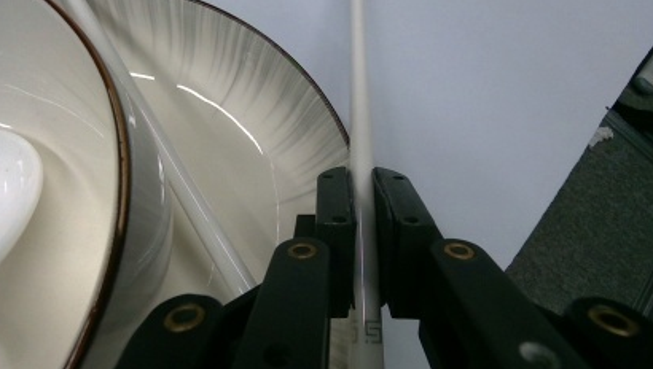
1. Taking the surface at (67, 107) as the reference, how far behind it is the surface at (446, 225) in depth?
1.9 inches
2. between the surface at (77, 244) and the surface at (566, 264) which is further from camera
the surface at (566, 264)
3. Along the viewing direction, how far away is the surface at (193, 290)?
4.1 inches
4. Find which of the surface at (93, 170) and the surface at (650, 277) lies farther from the camera.
the surface at (650, 277)
5. How far does the surface at (650, 277) sit from the surface at (193, 290)?
44.5 inches
6. how far is it the surface at (77, 244) to the surface at (446, 225)
5.2 inches
